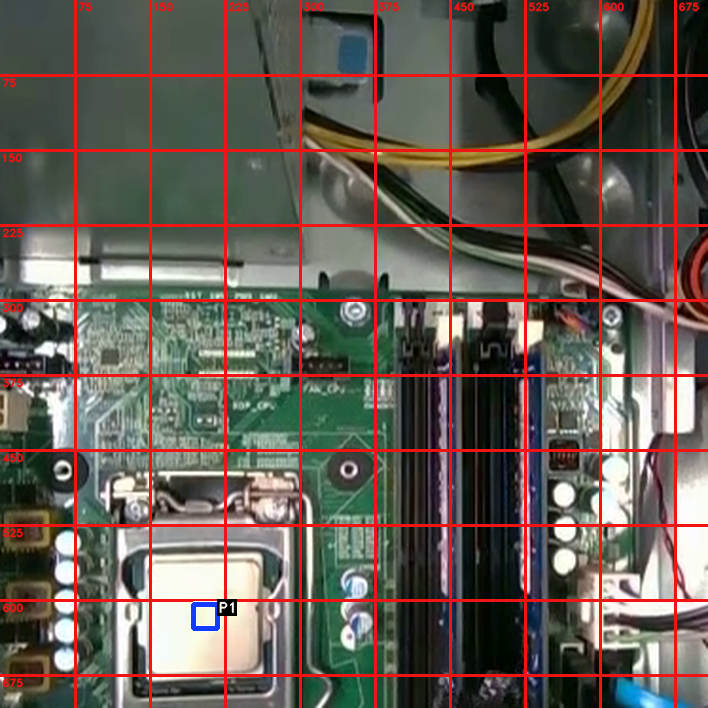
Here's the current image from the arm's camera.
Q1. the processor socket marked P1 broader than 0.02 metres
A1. Yes.

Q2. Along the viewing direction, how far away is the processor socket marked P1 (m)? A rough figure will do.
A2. 0.19 metres.

